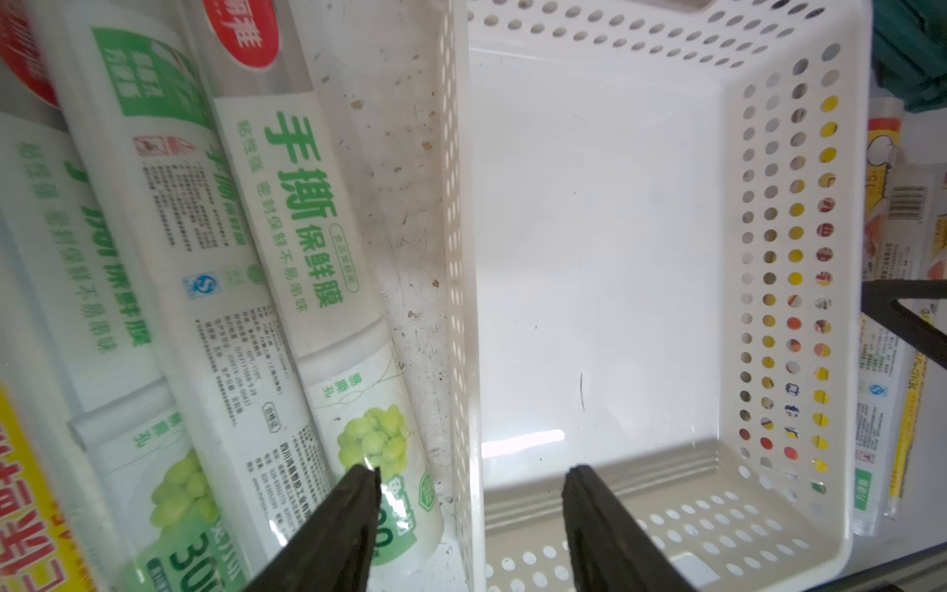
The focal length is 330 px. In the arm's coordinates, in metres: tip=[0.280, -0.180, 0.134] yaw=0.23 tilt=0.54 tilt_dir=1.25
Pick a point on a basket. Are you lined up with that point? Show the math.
Basket: at (652, 140)
Going straight down, the gripper lands at: (414, 375)
Gap right in the image ~ 0.181 m
Gap up in the image ~ 0.157 m
Image right, in the arm's axes = (cos(yaw), sin(yaw)) = (cos(0.23), sin(0.23)) = (0.974, 0.228)
Image up, in the arm's axes = (-sin(yaw), cos(yaw)) = (-0.228, 0.974)
Move = gap right * image right + gap up * image up = 0.181 * (0.974, 0.228) + 0.157 * (-0.228, 0.974) = (0.140, 0.194) m
Goal = tip + move = (0.280, -0.180) + (0.140, 0.194) = (0.420, 0.014) m
Distance to move = sqrt(0.140**2 + 0.194**2) = 0.239 m
Lined up (within 0.02 m)? 0.239 >= 0.02, so no
